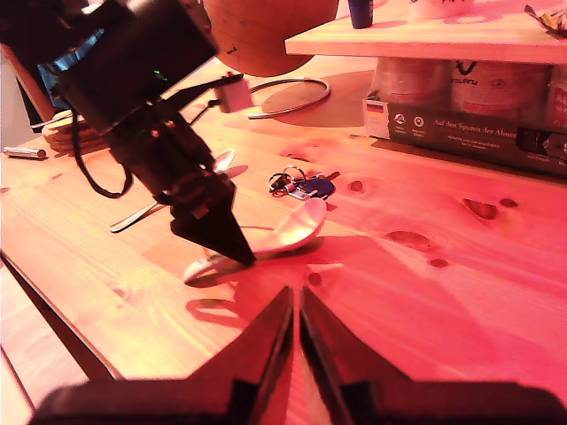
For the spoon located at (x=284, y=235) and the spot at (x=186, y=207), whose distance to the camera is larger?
The spoon located at (x=284, y=235).
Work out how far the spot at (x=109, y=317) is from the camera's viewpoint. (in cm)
35.8cm.
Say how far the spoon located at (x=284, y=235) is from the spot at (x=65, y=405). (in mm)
340mm.
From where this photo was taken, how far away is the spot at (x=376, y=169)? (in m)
0.496m.
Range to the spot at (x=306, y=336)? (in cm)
10.6cm.
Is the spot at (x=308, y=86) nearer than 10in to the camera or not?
Nope.
